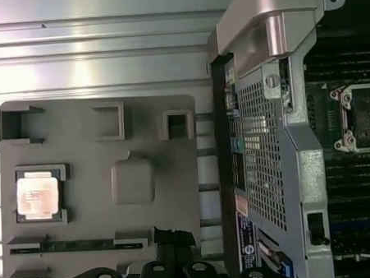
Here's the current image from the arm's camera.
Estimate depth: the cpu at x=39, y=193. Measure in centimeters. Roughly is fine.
The depth is 33cm.
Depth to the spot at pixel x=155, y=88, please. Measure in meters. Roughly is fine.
That's 0.37m.
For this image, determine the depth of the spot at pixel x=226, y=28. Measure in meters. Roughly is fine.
I'd estimate 0.28m.
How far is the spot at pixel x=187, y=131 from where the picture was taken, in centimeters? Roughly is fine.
Its depth is about 33cm.
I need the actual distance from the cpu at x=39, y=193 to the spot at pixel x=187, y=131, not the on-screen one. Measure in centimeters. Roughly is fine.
Roughly 17cm in a straight line.
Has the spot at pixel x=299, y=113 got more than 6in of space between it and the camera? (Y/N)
Y.
